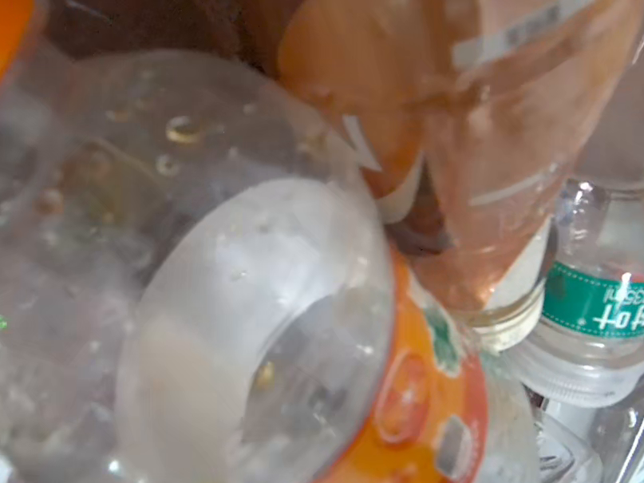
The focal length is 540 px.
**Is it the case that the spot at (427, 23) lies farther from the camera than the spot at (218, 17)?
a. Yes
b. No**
b. No

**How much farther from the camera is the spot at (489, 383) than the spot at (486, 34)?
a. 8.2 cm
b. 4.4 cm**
b. 4.4 cm

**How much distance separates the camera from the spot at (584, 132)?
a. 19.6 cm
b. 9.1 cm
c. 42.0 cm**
b. 9.1 cm

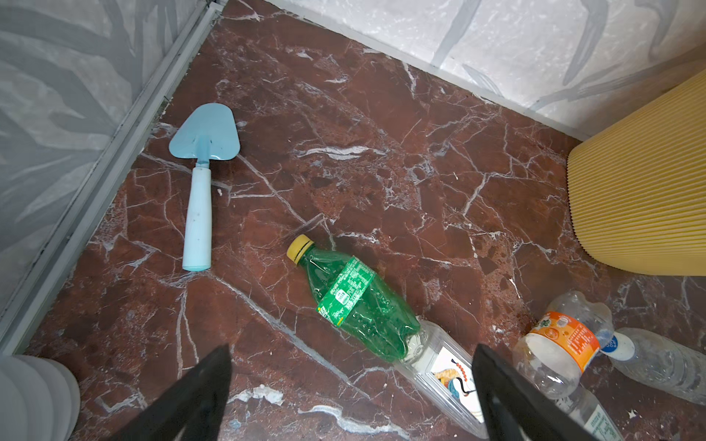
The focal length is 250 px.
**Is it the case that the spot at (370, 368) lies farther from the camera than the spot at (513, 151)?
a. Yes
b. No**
b. No

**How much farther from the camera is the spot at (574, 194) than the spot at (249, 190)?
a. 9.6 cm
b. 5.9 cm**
a. 9.6 cm

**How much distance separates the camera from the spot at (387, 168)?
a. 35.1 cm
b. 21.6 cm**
a. 35.1 cm

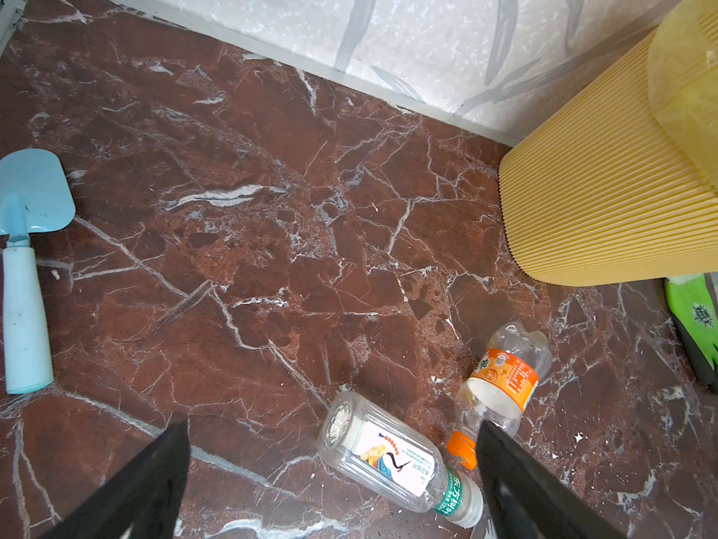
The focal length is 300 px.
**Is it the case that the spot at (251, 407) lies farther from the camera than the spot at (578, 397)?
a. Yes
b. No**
b. No

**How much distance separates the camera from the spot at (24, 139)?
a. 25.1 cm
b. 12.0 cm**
a. 25.1 cm

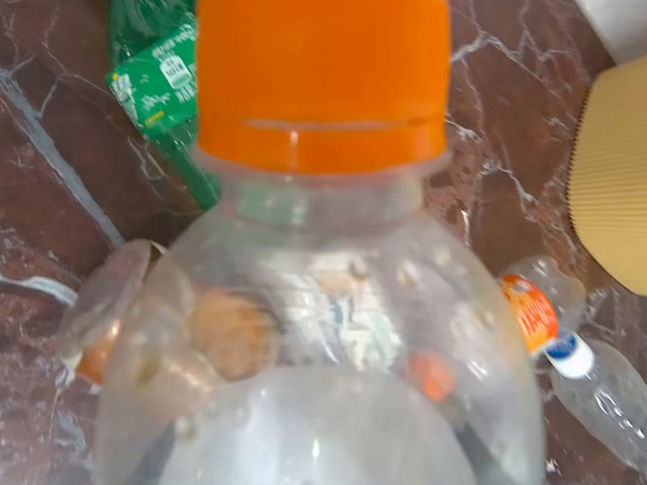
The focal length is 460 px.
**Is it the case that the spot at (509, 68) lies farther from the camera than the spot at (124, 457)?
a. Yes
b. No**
a. Yes

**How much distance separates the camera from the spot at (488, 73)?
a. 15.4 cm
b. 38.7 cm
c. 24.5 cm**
b. 38.7 cm

